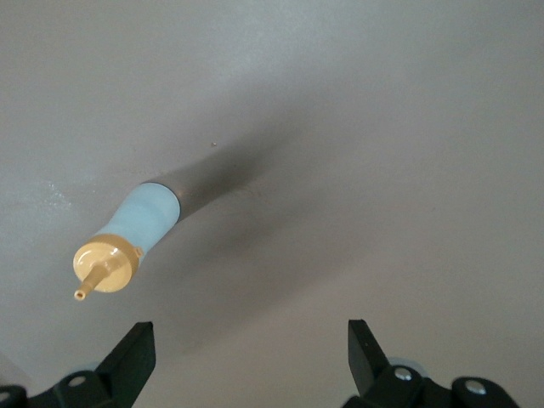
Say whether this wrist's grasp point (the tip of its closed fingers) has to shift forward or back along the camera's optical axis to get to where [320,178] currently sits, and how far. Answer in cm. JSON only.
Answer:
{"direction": "forward", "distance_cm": 27.9}

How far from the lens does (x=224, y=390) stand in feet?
1.879

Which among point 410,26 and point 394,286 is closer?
point 410,26

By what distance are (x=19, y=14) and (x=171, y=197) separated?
26.0 centimetres

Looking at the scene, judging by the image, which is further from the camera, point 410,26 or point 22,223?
point 22,223

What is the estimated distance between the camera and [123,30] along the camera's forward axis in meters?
0.373

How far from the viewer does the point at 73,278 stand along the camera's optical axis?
48.5 cm

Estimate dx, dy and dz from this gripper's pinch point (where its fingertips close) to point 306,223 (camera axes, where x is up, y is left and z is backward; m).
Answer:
(0.033, -0.057, -0.301)

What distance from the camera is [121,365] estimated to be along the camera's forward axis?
0.116m

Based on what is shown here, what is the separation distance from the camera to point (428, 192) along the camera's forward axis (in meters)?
0.454

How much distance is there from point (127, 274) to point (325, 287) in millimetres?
301

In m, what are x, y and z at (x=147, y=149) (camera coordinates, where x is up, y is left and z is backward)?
(0.072, 0.163, -0.422)

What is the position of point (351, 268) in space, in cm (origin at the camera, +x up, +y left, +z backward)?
(-9.4, -11.6, -49.3)

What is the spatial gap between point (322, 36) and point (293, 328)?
42.3 centimetres

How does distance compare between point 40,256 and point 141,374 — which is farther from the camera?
point 40,256

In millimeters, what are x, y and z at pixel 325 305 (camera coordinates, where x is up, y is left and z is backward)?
(-157, -80, -515)

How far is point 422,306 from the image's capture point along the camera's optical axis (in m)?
0.522

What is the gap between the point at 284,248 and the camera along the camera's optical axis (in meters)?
0.478

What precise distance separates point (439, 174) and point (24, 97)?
21.21 inches

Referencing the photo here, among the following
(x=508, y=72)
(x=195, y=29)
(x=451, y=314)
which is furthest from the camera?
(x=451, y=314)

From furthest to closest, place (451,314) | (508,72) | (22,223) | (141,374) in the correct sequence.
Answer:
(451,314) > (22,223) > (508,72) > (141,374)

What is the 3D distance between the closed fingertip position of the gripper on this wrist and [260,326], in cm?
38.7

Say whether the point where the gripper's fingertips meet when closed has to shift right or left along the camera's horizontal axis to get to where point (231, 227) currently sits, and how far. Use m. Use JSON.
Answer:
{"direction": "left", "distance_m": 0.049}

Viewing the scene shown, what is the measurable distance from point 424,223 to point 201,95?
0.352 m

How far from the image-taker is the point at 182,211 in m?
0.454

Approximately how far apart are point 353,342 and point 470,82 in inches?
15.61

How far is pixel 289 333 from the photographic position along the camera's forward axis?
20.98 inches
